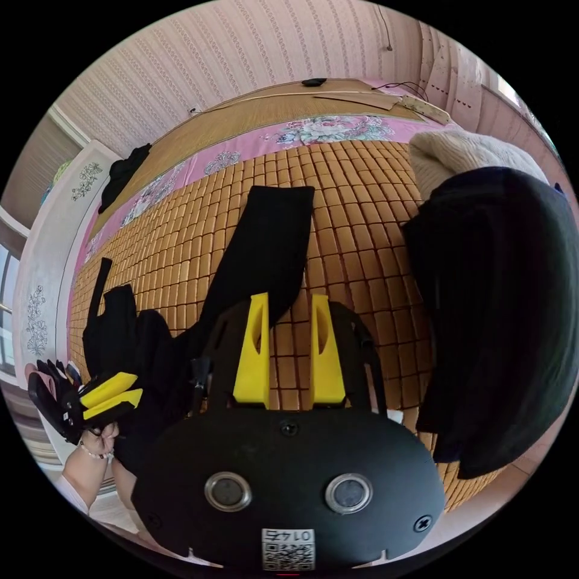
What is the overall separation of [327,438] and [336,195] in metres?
0.26

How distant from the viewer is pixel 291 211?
0.22 m

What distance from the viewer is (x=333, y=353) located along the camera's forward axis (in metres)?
0.07

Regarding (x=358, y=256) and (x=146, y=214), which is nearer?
(x=358, y=256)

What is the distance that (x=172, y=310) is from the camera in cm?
22.0

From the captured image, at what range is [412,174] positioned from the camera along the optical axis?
19.6 centimetres

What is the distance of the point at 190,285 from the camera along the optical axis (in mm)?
222

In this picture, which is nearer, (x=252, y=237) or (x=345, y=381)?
(x=345, y=381)

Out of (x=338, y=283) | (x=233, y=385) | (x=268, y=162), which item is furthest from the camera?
(x=268, y=162)

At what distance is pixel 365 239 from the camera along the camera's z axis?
0.19 meters

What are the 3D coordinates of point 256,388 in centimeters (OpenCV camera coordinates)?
(-1.3, 3.7, 6.0)

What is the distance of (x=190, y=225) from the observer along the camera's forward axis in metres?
0.26

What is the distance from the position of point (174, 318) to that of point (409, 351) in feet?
1.02

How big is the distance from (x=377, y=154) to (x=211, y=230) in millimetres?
328

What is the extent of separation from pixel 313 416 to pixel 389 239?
0.21m

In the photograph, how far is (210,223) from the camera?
24.6 cm

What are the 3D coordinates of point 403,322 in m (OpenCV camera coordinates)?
(0.124, 0.029, 0.160)

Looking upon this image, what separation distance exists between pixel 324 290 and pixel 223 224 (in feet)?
0.61

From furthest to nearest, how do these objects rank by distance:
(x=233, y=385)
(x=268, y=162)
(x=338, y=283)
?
(x=268, y=162) > (x=338, y=283) > (x=233, y=385)

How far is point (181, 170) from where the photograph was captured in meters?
0.34

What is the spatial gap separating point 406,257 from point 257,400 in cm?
21.4

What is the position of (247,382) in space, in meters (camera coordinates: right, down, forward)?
(-0.017, 0.035, 0.062)

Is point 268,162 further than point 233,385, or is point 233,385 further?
point 268,162
